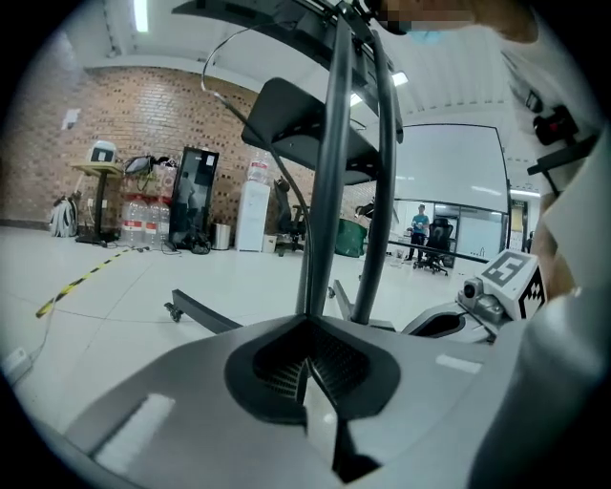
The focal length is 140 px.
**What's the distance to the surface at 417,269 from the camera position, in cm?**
225.7 cm

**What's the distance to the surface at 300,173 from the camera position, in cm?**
232.1 cm

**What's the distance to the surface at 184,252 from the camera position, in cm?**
112.0 cm

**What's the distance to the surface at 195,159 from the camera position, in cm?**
111.7 cm

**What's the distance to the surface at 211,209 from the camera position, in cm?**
163.9 cm

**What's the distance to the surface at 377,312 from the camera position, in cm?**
68.0 cm

